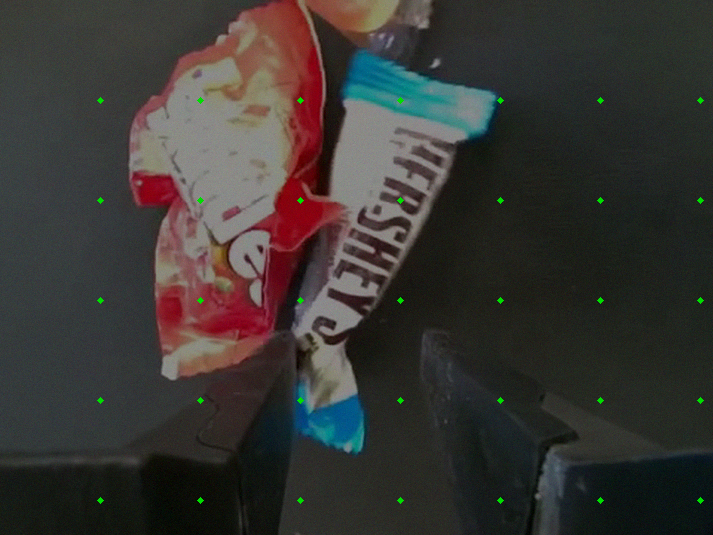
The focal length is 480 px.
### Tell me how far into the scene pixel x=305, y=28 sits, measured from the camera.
Around 11.1 cm

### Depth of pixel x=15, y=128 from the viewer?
Around 12.3 cm

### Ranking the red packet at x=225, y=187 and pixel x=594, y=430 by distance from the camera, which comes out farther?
The red packet at x=225, y=187

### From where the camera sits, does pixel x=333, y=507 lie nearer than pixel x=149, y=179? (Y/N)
N

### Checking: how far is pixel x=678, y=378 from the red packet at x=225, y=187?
Around 12.6 cm

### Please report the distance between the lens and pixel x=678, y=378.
Around 13.3 cm

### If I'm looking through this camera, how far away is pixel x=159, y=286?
Around 11.5 cm

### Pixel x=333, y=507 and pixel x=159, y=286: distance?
Around 8.0 cm

